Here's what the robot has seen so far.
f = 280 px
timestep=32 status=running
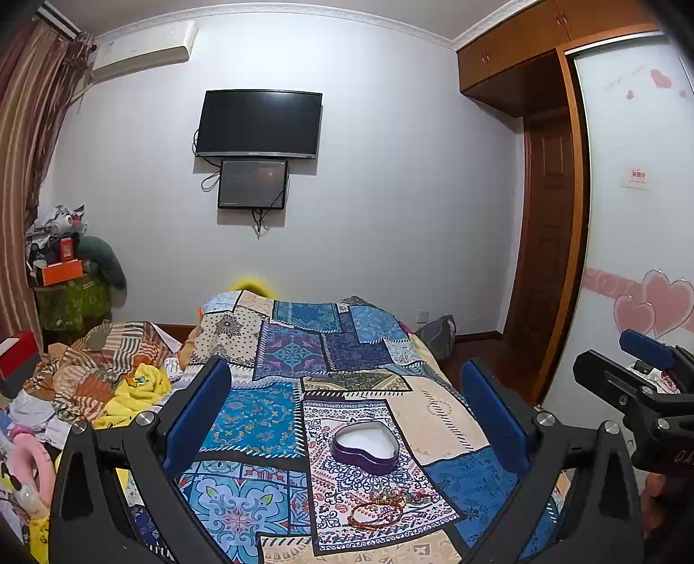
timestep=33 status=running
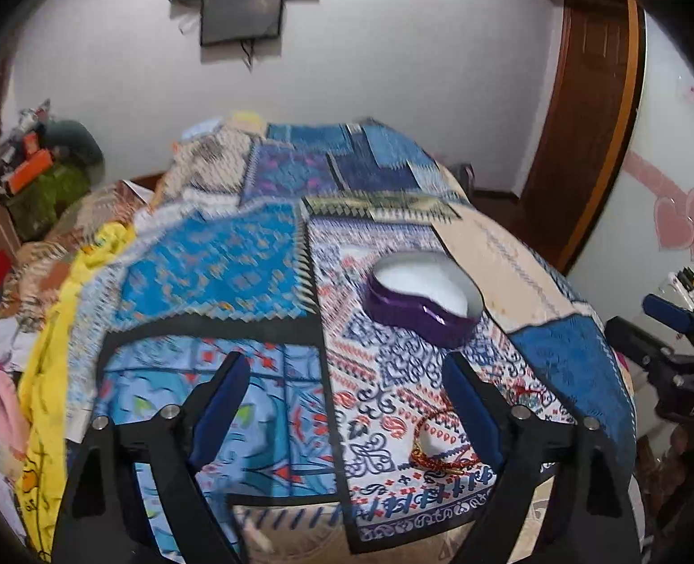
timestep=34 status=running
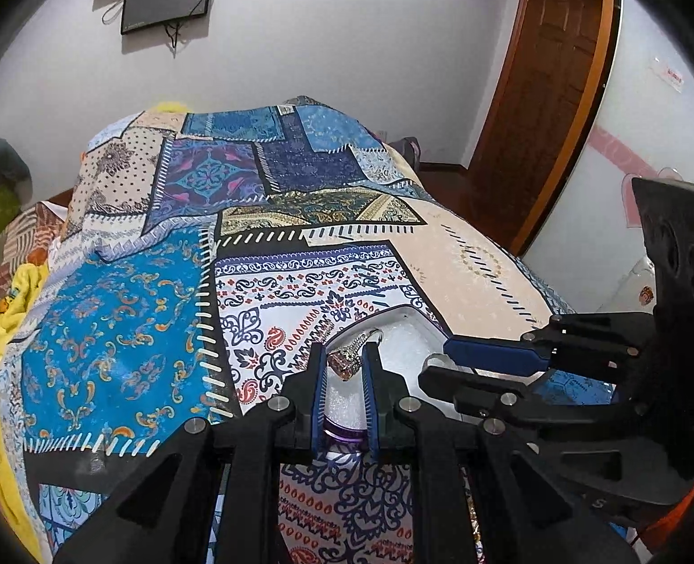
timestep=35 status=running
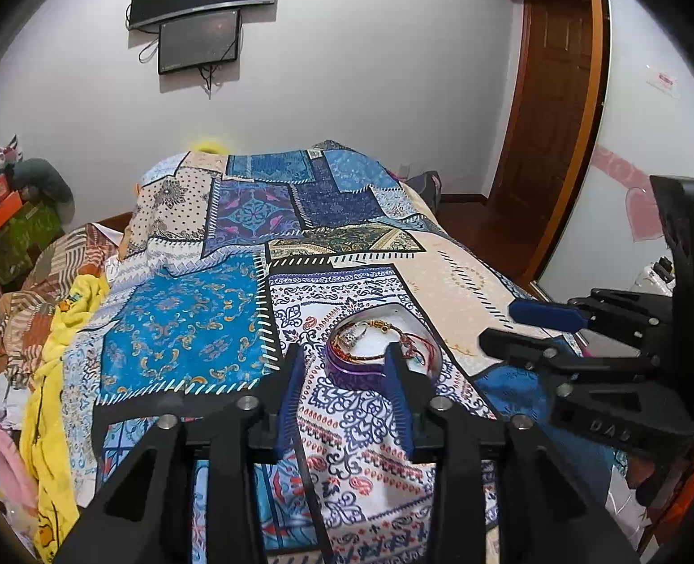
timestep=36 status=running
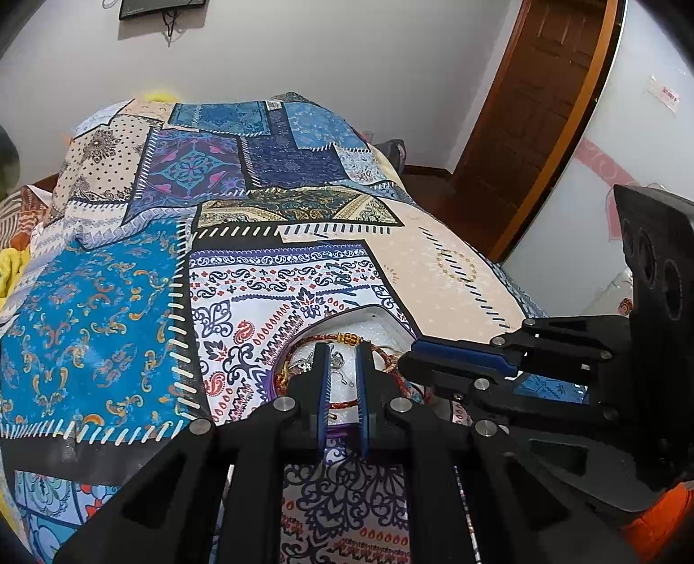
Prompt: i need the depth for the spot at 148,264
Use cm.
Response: 21

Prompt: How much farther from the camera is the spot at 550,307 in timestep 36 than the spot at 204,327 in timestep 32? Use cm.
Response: 19

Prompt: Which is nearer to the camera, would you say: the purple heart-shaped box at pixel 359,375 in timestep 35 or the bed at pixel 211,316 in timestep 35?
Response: purple heart-shaped box

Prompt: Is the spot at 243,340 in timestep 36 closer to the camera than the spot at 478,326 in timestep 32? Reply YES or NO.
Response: YES

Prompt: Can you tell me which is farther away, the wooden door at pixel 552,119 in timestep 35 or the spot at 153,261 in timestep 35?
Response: wooden door at pixel 552,119 in timestep 35

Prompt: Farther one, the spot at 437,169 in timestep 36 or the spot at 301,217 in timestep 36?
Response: spot at 437,169 in timestep 36

